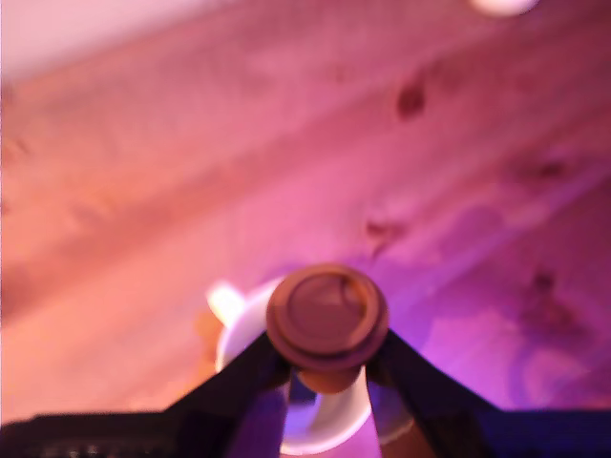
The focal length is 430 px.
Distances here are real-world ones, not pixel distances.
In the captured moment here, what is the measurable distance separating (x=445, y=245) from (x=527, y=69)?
0.721 feet

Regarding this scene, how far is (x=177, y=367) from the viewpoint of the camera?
0.942 feet

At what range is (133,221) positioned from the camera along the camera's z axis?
13.17 inches

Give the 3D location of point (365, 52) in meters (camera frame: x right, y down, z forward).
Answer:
(0.056, -0.178, 0.427)

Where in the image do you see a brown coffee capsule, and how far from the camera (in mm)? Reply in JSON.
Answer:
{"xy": [326, 320], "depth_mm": 105}

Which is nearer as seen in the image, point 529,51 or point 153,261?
point 153,261

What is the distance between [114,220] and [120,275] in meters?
0.047

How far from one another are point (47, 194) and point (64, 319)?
4.23 inches

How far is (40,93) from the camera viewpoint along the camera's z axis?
391 mm

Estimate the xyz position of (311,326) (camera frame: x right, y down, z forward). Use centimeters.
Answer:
(0.1, 2.3, 10.5)

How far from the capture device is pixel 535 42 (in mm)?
441

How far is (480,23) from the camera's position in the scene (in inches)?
17.78

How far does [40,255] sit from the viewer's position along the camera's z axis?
32.0cm

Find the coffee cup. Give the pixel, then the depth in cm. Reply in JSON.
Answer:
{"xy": [240, 329], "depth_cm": 22.7}

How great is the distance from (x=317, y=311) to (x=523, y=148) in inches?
13.49

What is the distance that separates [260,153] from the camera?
368mm

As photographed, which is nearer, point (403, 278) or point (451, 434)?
point (451, 434)

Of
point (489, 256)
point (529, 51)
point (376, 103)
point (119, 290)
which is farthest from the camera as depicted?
point (529, 51)

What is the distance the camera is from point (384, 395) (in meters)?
0.097
